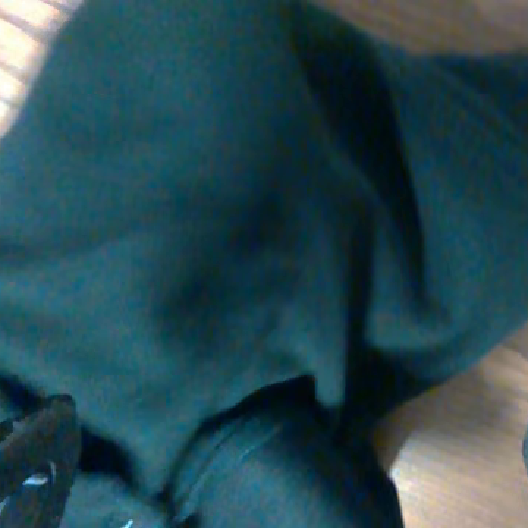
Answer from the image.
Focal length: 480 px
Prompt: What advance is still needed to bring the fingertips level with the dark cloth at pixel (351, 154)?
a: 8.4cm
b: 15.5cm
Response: a

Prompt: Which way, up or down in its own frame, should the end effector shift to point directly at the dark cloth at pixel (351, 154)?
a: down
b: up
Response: b

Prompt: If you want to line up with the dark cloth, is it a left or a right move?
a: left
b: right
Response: b

